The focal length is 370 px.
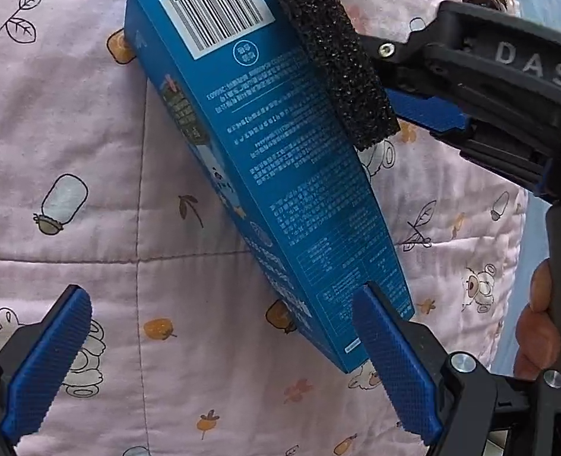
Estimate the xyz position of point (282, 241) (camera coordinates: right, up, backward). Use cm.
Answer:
(0.1, -0.5, -12.6)

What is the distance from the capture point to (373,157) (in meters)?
0.194

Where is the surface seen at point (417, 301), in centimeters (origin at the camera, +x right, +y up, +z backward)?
(9.6, -5.2, -23.9)

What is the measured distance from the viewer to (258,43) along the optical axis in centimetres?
10.8

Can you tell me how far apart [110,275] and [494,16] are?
166mm

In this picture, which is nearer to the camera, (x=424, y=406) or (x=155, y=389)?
(x=424, y=406)

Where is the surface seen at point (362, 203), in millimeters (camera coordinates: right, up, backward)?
(32, 9, -139)

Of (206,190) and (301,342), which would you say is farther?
(301,342)

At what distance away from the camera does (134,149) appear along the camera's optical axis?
0.140m

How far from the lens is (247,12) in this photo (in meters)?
0.104

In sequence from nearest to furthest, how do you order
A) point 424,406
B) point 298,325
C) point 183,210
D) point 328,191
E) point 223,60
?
point 424,406 < point 223,60 < point 328,191 < point 183,210 < point 298,325

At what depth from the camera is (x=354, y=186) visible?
136mm

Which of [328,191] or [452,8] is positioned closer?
[452,8]

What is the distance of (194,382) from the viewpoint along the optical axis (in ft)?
0.574

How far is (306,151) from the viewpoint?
0.404ft

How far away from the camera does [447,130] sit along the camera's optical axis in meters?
0.152

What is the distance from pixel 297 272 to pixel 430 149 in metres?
0.138

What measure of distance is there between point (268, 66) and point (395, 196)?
0.125 metres

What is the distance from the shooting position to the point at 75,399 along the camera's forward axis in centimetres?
14.8

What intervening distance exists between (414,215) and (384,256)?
0.082 m

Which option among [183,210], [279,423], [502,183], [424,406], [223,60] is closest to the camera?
[424,406]

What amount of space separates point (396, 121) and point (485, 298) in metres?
0.254

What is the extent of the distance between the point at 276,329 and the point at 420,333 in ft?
0.347
